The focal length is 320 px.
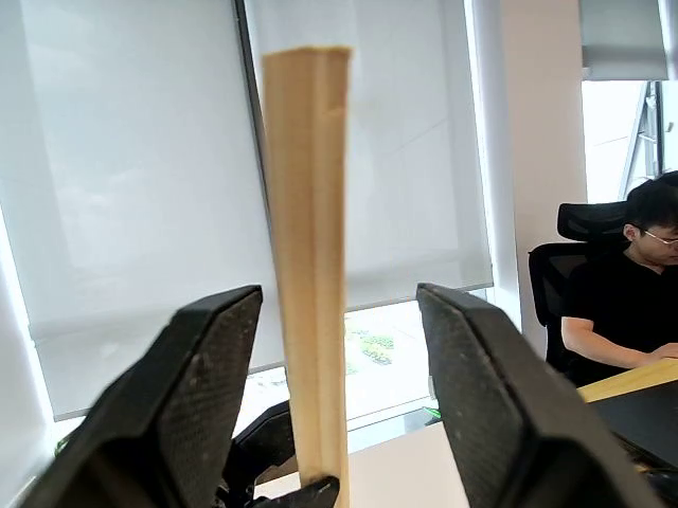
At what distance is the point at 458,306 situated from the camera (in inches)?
2.93

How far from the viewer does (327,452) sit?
14.1cm

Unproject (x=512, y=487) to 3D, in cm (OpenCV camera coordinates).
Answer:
(3.1, 3.8, 5.7)

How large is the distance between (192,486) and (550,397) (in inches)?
2.72

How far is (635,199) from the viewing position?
1018mm

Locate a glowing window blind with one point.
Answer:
(127,159)

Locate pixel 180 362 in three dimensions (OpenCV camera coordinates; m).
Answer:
(-0.030, 0.017, 0.061)

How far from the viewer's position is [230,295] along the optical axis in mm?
85

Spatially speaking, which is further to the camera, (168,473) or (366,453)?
(366,453)

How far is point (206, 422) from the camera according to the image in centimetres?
6.8

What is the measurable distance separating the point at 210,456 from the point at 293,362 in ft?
0.163

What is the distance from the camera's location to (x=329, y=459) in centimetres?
14.4

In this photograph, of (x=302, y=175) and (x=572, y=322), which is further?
(x=572, y=322)

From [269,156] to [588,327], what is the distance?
1293 millimetres

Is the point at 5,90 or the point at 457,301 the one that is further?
the point at 5,90

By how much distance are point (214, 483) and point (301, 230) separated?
68mm

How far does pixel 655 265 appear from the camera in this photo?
3.298ft

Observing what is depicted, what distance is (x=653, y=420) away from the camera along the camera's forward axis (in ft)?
1.813
